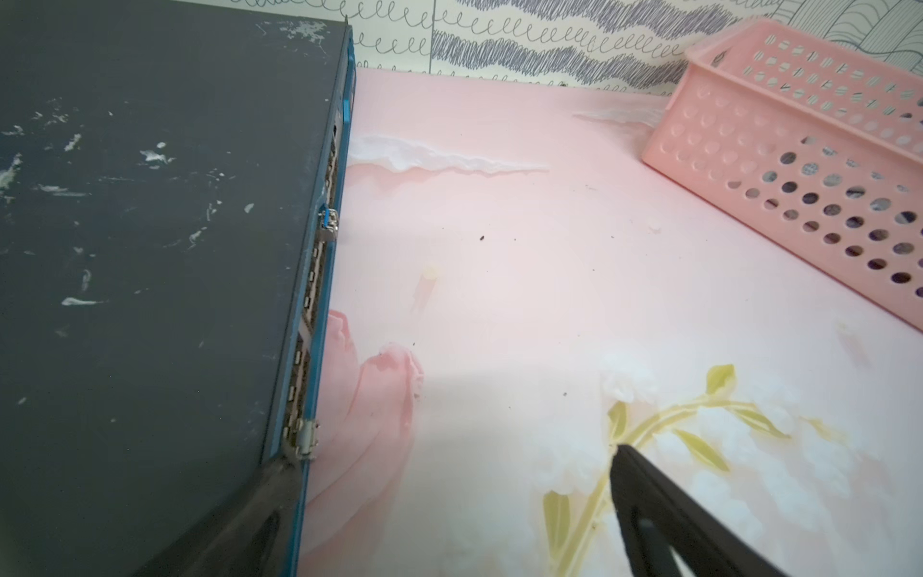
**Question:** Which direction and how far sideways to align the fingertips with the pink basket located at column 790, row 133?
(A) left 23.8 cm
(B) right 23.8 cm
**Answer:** B

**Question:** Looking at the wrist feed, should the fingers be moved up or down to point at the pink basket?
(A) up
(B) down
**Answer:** A

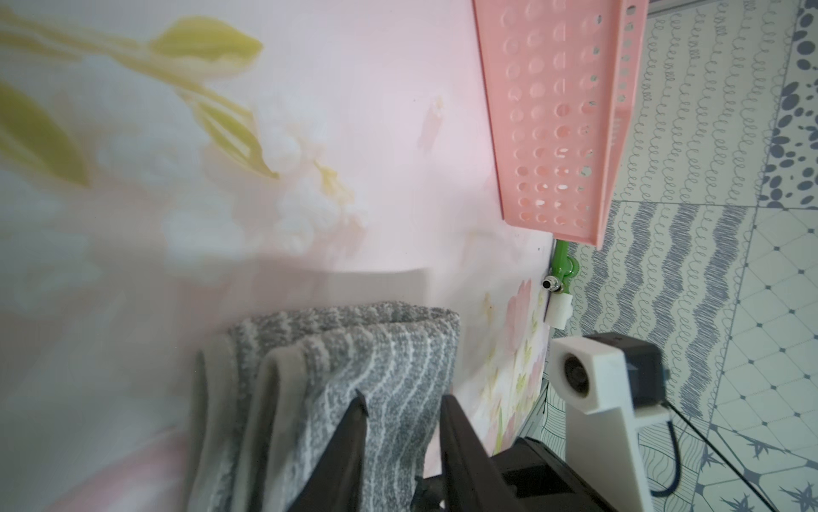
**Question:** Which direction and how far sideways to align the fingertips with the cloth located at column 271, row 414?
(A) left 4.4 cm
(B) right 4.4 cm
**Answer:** A

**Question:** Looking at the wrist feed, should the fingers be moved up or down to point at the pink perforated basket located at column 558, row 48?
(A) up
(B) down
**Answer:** A

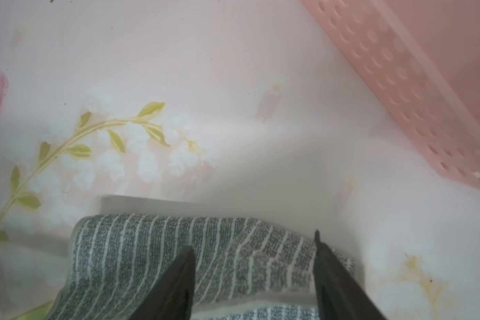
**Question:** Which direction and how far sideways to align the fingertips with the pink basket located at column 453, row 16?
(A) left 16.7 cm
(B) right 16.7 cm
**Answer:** B

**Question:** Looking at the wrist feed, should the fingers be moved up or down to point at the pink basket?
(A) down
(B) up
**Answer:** B

